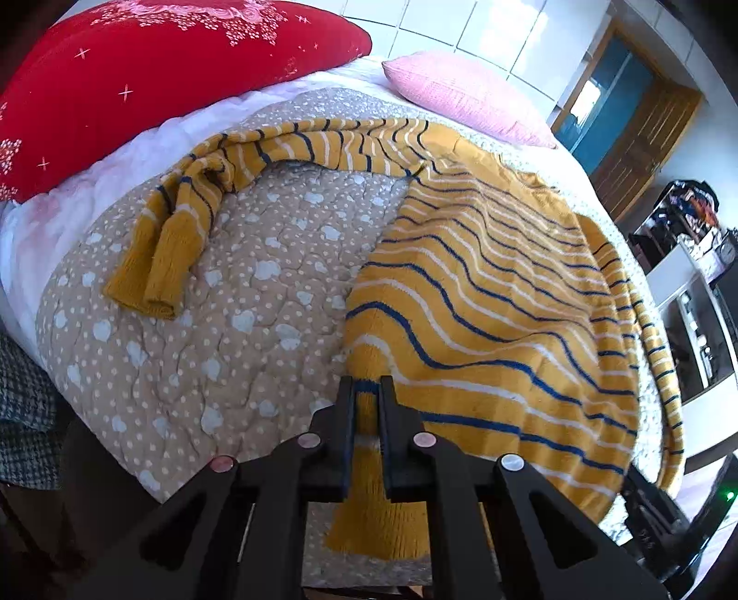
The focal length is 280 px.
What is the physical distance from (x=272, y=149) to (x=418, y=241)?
155mm

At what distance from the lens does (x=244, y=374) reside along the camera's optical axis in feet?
0.449

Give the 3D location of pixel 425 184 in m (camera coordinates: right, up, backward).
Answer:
(0.066, 0.140, -0.290)

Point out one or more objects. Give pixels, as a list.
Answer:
- red pillow (152, 74)

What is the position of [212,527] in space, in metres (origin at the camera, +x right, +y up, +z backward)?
(-0.033, -0.047, -0.041)

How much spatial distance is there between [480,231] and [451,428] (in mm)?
184

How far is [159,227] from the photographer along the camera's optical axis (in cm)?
13.8

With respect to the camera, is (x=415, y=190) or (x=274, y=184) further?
(x=415, y=190)

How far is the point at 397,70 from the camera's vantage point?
423 millimetres

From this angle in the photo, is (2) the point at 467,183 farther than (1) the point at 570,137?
No

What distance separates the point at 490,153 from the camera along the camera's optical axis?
411 millimetres

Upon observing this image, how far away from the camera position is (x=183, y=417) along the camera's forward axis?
12.0 cm

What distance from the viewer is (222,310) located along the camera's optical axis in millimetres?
150

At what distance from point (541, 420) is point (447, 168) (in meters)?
0.293

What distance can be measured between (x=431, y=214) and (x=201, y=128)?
31.9 cm

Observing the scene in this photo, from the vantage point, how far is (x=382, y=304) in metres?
0.156

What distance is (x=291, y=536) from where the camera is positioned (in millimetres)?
44

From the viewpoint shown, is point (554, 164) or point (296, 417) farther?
point (554, 164)
